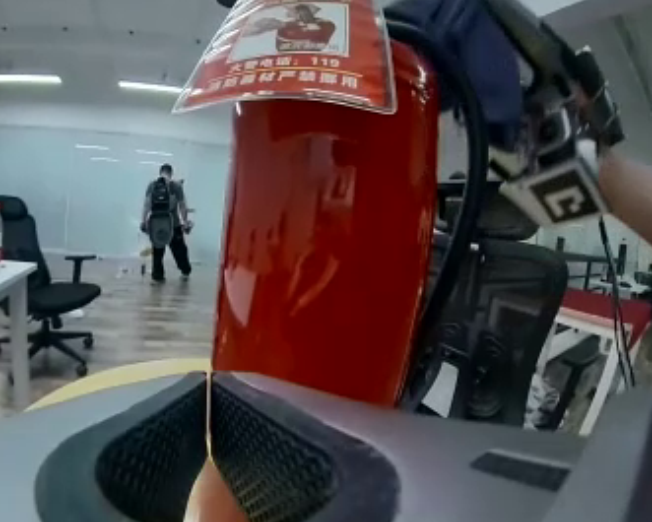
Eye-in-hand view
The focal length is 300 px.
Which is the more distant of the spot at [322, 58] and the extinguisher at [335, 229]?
extinguisher at [335, 229]
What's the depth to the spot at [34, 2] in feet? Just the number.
5.6
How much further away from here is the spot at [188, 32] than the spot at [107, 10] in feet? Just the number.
3.2
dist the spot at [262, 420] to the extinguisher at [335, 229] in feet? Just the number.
0.3
